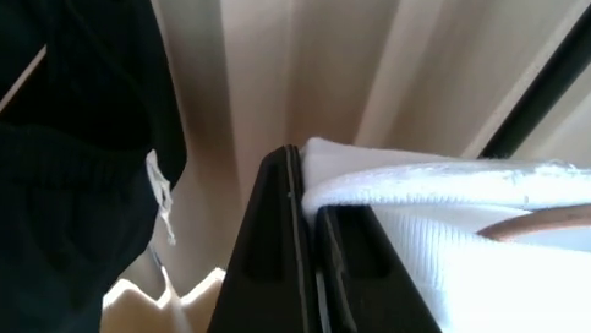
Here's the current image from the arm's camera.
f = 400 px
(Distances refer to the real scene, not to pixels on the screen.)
<question>Report the point-to-point distance between pixel (366,110) and pixel (235,213).</question>
<answer>37.2 cm</answer>
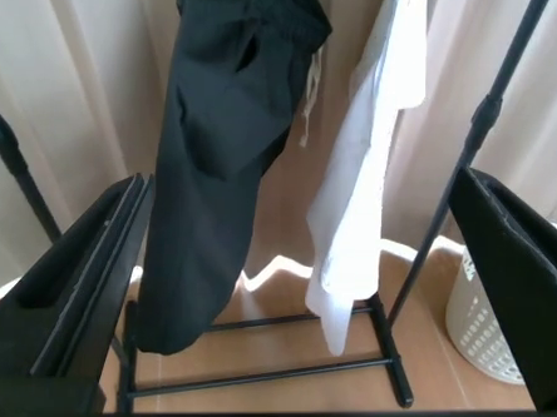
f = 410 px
<question>Report the point-to-point distance between pixel (427,183) and pixel (8,258).</question>
<answer>124.0 cm</answer>
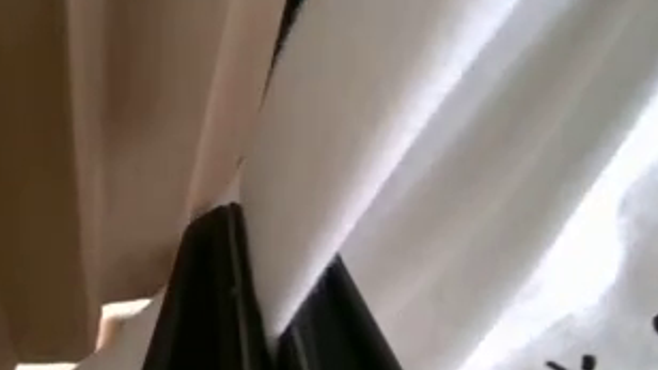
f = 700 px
<question>Report the point-to-point distance between pixel (48,48) and pixel (56,227).</question>
<answer>30.0 cm</answer>
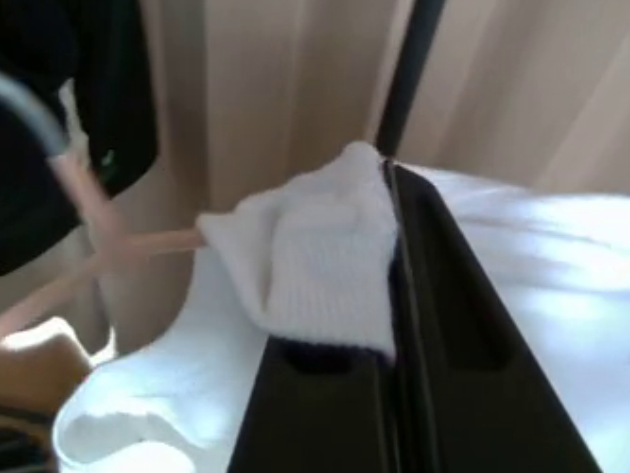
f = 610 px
<question>Report the point-to-point distance between pixel (36,38) and pixel (227,146).</question>
<answer>33.6 cm</answer>
